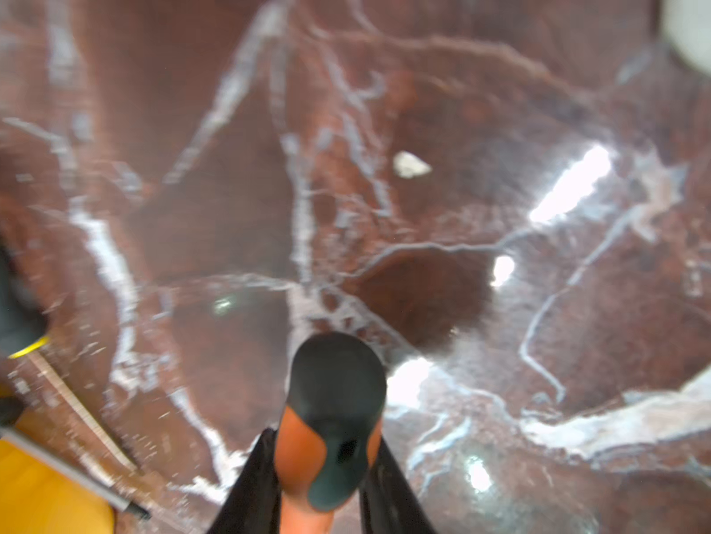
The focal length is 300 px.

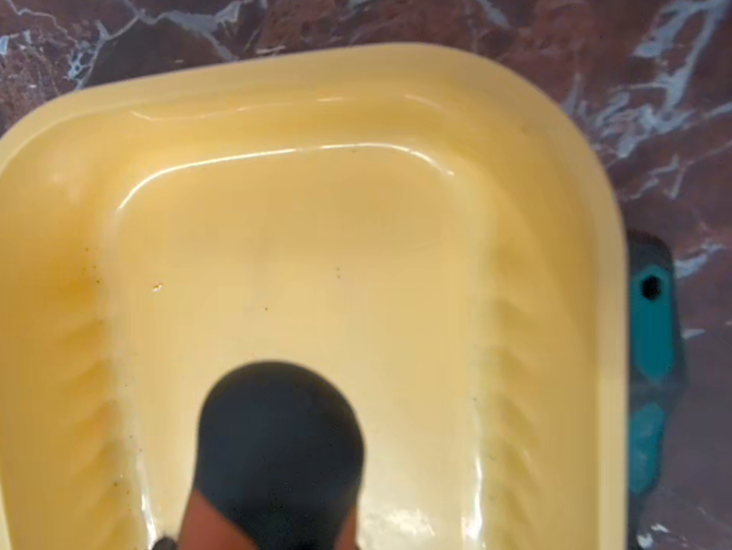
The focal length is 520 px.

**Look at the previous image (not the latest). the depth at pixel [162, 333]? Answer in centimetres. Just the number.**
11.6

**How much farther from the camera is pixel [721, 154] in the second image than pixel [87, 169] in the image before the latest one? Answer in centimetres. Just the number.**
9.7

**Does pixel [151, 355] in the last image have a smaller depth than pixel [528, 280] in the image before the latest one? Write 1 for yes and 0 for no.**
0

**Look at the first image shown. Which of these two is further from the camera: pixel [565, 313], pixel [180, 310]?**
pixel [180, 310]

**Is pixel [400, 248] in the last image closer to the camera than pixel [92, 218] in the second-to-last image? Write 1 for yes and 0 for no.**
0

